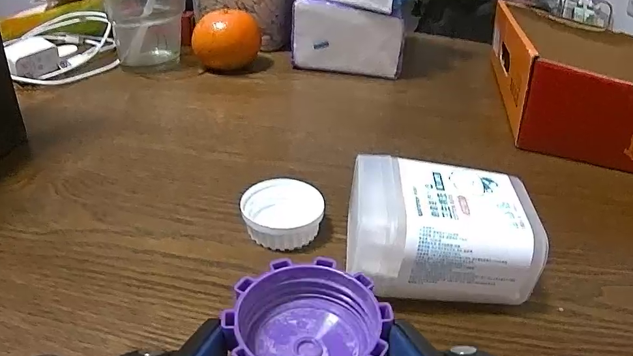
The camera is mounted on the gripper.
Seen from the camera, does the orange at pixel (226, 38) appear farther or closer than the purple cap at pixel (306, 330)?

farther

Taking the purple cap at pixel (306, 330) as reference, does the white plastic container at pixel (429, 230) lie to the right or left of it in the picture?

right

Someone wants to drag the orange at pixel (226, 38) to the white plastic container at pixel (429, 230). Do they drag it right or left in the picture?

right

Quick check: is the orange at pixel (226, 38) too wide for fingers that open to 3 cm?

yep

